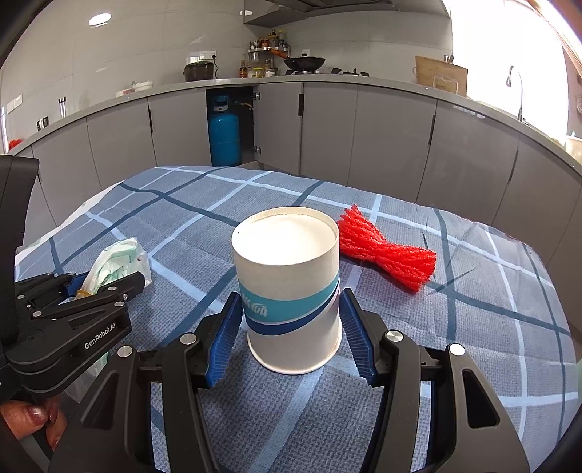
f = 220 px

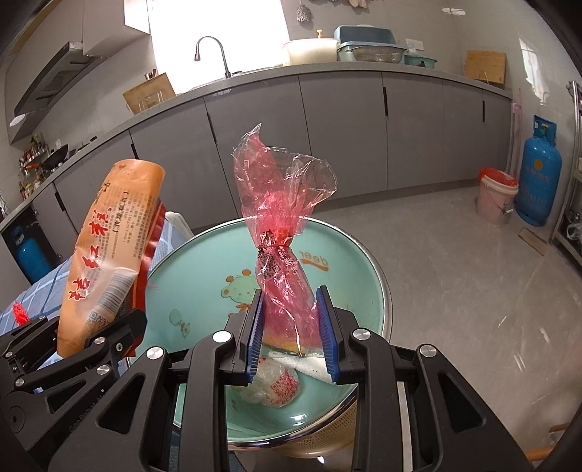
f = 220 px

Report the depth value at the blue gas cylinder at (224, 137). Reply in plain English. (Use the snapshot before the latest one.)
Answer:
Roughly 154.2cm from the viewpoint.
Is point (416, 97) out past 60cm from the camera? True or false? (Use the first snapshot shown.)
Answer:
true
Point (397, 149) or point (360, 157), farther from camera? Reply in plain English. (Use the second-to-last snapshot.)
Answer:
Point (360, 157) is further away.
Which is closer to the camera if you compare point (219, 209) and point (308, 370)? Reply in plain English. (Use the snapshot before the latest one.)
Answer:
The nearer one is point (308, 370).
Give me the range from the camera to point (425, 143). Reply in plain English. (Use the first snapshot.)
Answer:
Approximately 85.1cm.
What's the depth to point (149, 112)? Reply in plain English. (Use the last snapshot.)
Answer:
The camera is 78.8cm from point (149, 112).
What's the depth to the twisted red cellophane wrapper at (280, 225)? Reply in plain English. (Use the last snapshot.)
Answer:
Somewhere near 12.8cm.
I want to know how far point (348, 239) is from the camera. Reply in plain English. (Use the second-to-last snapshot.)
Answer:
It's roughly 21.6cm from the lens.
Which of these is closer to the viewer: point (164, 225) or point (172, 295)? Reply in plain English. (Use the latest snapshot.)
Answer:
Point (172, 295).
